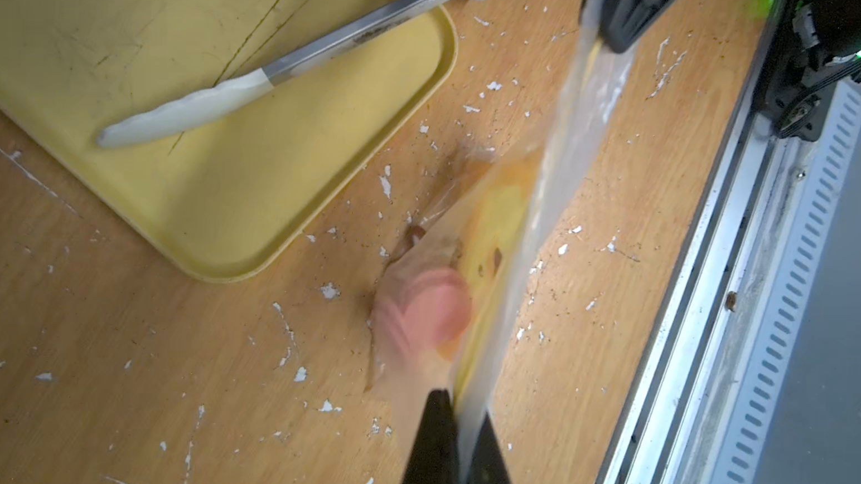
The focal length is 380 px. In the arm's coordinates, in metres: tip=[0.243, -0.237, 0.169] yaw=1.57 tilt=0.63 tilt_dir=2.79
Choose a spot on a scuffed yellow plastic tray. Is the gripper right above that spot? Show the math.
Scuffed yellow plastic tray: at (46, 4)
Where the gripper would land: (390, 308)
Gap right in the picture ≈ -0.195 m
Gap up in the picture ≈ 0.166 m
Picture right, in the arm's axes = (cos(yaw), sin(yaw)) = (cos(1.57), sin(1.57)) = (0.001, 1.000)
Picture up, in the arm's axes = (-sin(yaw), cos(yaw)) = (-1.000, 0.001)
Move = gap right × picture right + gap up × picture up = -0.195 × (0.001, 1.000) + 0.166 × (-1.000, 0.001) = (-0.166, -0.195) m
New position = tip + move = (0.243, -0.237) + (-0.166, -0.195) = (0.077, -0.432) m
Distance to move = √((-0.166)² + (-0.195)²) = 0.256 m
Lined up (within 0.02 m)? 0.256 ≥ 0.02, so no
